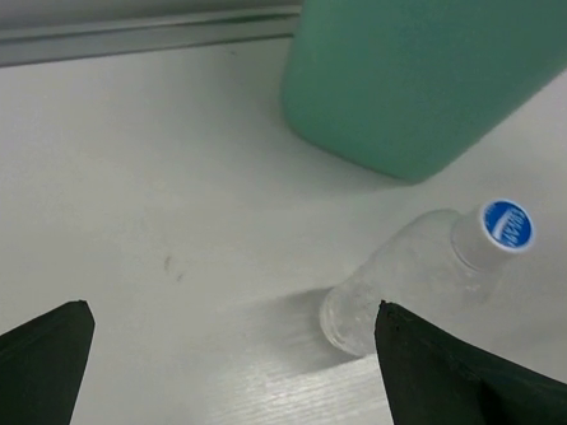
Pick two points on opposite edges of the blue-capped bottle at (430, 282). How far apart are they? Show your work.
True span: about 5.6 cm
Edge pixels: (404, 226), (447, 317)
Span in the image = sqrt((447 - 404)^2 + (317 - 226)^2) = 101 px
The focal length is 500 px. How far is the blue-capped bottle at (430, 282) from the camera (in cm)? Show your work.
Depth = focal length * true span / span in the image = 500 * 5.6 / 101 = 27.7 cm
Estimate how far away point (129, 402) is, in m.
0.37
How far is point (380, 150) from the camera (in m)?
0.44
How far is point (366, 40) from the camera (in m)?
0.34
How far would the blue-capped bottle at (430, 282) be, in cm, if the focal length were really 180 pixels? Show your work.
Depth = focal length * true span / span in the image = 180 * 5.6 / 101 = 10.0 cm
